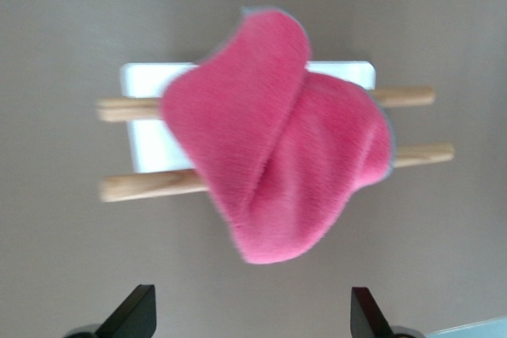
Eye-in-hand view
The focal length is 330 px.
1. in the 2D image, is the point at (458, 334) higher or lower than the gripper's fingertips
In the 2D image, the point at (458, 334) appears lower than the gripper's fingertips.
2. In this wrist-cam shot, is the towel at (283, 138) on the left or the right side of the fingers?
I'm going with right.
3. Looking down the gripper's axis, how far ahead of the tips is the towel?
9 mm.
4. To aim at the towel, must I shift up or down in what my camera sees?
Go up to aim at the towel.
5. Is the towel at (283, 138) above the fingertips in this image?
Yes.
